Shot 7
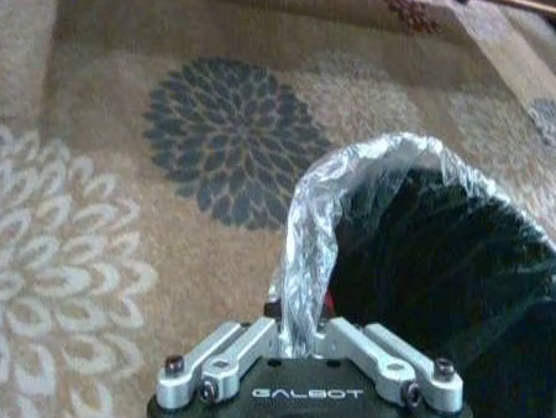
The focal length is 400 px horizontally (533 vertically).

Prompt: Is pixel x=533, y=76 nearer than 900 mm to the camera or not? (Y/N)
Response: N

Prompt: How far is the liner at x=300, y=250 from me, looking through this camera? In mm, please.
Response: 182

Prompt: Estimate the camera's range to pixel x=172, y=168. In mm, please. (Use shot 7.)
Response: 679

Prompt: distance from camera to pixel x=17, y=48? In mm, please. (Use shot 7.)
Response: 710

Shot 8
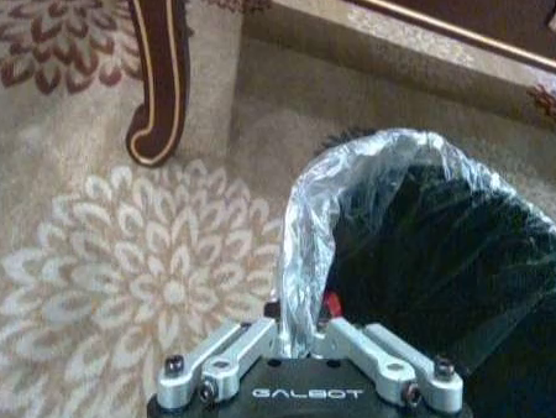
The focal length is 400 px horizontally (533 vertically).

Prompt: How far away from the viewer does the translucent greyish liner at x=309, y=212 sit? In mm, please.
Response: 187

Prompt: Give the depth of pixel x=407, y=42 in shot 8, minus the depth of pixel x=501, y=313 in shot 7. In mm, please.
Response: 992

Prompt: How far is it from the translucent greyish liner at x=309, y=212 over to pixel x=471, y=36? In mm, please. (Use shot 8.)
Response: 503

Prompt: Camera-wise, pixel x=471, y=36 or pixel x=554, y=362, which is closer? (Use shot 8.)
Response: pixel x=554, y=362

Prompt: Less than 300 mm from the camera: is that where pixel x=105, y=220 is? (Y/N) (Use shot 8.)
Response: N

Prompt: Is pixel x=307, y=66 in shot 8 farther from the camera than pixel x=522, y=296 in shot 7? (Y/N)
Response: Y

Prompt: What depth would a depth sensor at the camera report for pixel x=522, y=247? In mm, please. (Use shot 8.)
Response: 252

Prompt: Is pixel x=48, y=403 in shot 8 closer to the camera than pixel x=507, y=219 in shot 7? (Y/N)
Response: N

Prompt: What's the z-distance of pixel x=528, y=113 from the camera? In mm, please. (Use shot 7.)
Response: 1188

